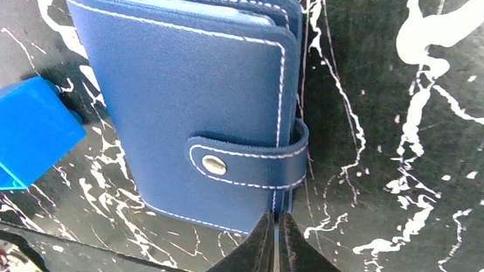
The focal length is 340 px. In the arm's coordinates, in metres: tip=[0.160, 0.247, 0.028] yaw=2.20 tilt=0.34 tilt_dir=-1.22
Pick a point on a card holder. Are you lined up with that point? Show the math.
Card holder: at (198, 84)
Where the gripper would land: (287, 196)
Offset right in the picture ≈ -0.024 m
Offset up in the picture ≈ 0.064 m
Picture right, in the arm's axes = (cos(yaw), sin(yaw)) = (cos(2.20), sin(2.20)) = (-0.589, 0.808)
Picture up, in the arm's axes = (-sin(yaw), cos(yaw)) = (-0.808, -0.589)
Move = offset right × picture right + offset up × picture up = -0.024 × (-0.589, 0.808) + 0.064 × (-0.808, -0.589) = (-0.038, -0.057) m
Target = tip + move = (0.160, 0.247) + (-0.038, -0.057) = (0.122, 0.190) m
Length of the move = √((-0.038)² + (-0.057)²) = 0.069 m
Lined up (within 0.02 m)? 0.069 ≥ 0.02, so no
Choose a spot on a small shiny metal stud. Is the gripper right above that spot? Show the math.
Small shiny metal stud: at (212, 163)
Where the gripper would land: (287, 196)
Offset right in the picture ≈ -0.022 m
Offset up in the picture ≈ 0.034 m
Picture right, in the arm's axes = (cos(yaw), sin(yaw)) = (cos(2.20), sin(2.20)) = (-0.589, 0.808)
Picture up, in the arm's axes = (-sin(yaw), cos(yaw)) = (-0.808, -0.589)
Move = offset right × picture right + offset up × picture up = -0.022 × (-0.589, 0.808) + 0.034 × (-0.808, -0.589) = (-0.015, -0.038) m
Target = tip + move = (0.160, 0.247) + (-0.015, -0.038) = (0.145, 0.209) m
Length of the move = √((-0.015)² + (-0.038)²) = 0.041 m
Lined up (within 0.02 m)? 0.041 ≥ 0.02, so no
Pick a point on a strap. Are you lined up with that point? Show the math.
Strap: at (257, 167)
Where the gripper would land: (287, 196)
Offset right in the picture ≈ -0.004 m
Offset up in the picture ≈ 0.037 m
Picture right, in the arm's axes = (cos(yaw), sin(yaw)) = (cos(2.20), sin(2.20)) = (-0.589, 0.808)
Picture up, in the arm's axes = (-sin(yaw), cos(yaw)) = (-0.808, -0.589)
Move = offset right × picture right + offset up × picture up = -0.004 × (-0.589, 0.808) + 0.037 × (-0.808, -0.589) = (-0.028, -0.025) m
Target = tip + move = (0.160, 0.247) + (-0.028, -0.025) = (0.132, 0.222) m
Length of the move = √((-0.028)² + (-0.025)²) = 0.038 m
Lined up (within 0.02 m)? 0.038 ≥ 0.02, so no
